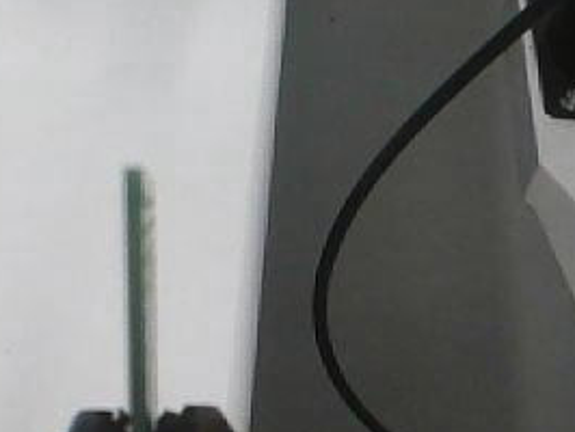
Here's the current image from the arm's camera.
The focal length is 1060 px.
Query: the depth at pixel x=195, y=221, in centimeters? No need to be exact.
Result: It's roughly 40 cm from the lens.
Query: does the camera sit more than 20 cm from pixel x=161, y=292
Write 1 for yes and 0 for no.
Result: 1
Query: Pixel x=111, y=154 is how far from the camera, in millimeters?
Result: That's 413 mm.
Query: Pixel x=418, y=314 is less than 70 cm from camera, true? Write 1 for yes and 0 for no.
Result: 0
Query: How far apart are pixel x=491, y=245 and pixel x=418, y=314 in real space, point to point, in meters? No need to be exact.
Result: Roughly 0.15 m in a straight line.
